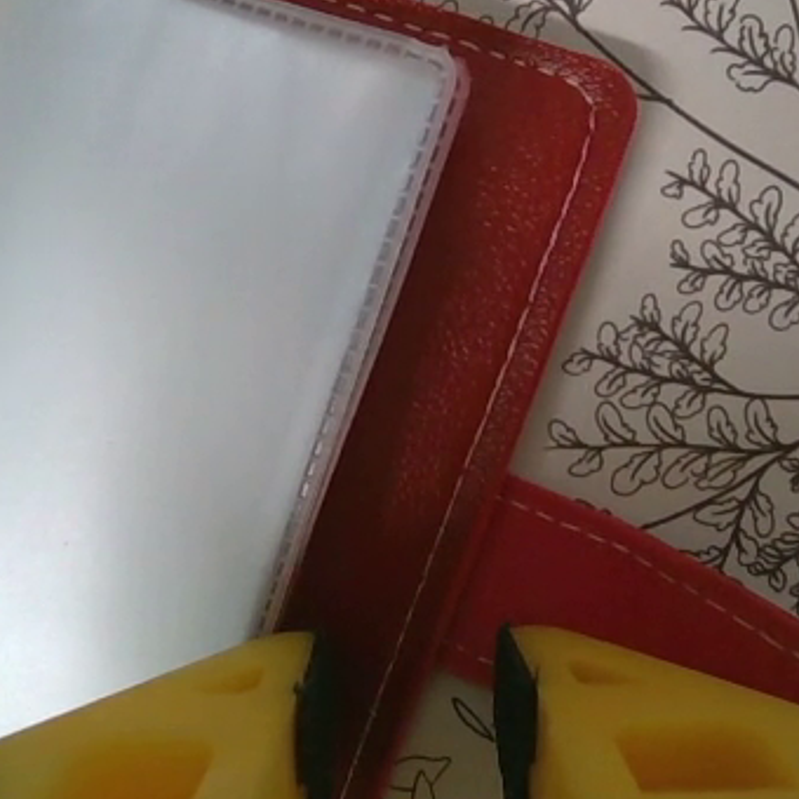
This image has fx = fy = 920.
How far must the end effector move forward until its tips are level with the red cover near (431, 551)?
0.6 centimeters
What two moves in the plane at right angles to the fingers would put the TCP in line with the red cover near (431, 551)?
0.2 centimeters to the right; 1.0 centimeters up
